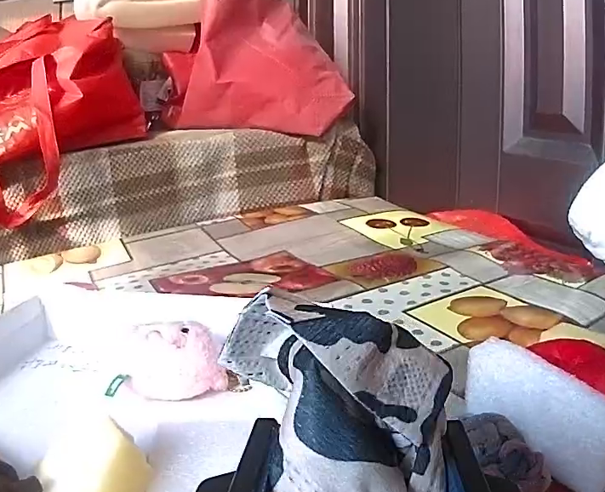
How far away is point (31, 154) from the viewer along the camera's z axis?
67.2 cm

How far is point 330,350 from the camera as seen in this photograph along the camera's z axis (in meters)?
0.093

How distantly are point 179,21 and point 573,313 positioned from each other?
0.764 metres

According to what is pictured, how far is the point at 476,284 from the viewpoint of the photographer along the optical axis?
18.84 inches

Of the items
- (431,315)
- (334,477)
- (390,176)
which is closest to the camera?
(334,477)

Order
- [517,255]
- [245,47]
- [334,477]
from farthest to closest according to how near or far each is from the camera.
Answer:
[245,47], [517,255], [334,477]

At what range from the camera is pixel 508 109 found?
881mm

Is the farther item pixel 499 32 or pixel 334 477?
pixel 499 32

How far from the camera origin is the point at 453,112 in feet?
3.221

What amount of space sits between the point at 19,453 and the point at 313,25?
97.5cm

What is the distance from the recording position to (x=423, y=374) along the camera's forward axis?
9.7 cm

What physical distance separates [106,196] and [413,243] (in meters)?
0.455

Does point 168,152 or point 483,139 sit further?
point 483,139

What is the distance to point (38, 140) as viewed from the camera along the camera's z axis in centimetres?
65.8

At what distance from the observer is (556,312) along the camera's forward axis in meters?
0.405

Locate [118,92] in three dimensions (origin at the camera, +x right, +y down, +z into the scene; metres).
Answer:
(-0.284, -0.240, 0.751)

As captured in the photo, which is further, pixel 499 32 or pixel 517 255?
pixel 499 32

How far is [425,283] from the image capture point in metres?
0.486

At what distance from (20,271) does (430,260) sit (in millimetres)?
472

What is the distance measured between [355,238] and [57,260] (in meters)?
0.364

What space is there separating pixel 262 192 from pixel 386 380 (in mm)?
754

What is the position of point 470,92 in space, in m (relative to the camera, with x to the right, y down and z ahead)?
(0.318, -0.306, 0.956)

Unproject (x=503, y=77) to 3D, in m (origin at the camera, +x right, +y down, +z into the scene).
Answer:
(0.357, -0.317, 0.877)
